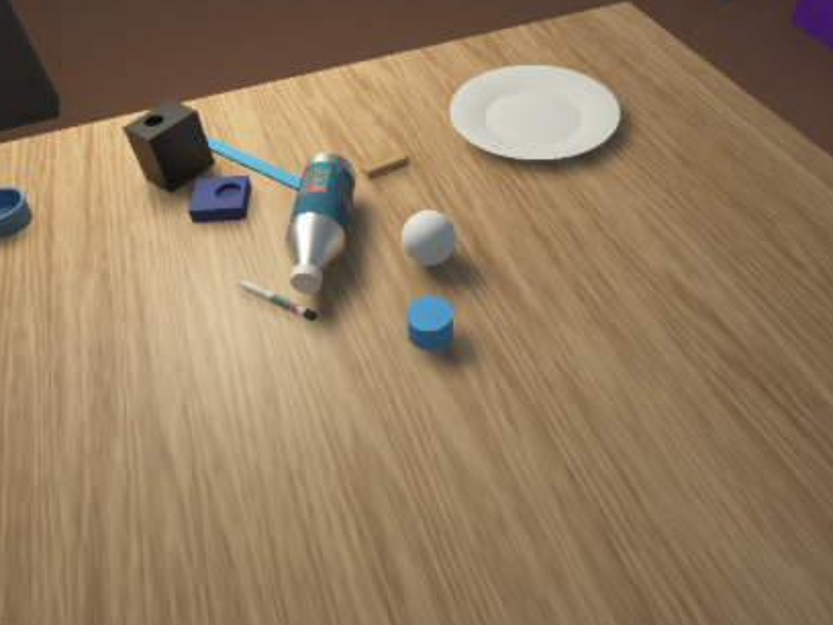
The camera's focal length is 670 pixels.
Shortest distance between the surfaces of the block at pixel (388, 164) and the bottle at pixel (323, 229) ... 3cm
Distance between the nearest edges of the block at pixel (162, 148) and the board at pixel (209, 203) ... 3cm
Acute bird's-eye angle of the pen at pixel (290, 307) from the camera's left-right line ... 32 degrees
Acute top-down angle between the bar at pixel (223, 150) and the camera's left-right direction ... 36 degrees
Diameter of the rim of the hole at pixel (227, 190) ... 3cm
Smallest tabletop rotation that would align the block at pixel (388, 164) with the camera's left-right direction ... 29 degrees
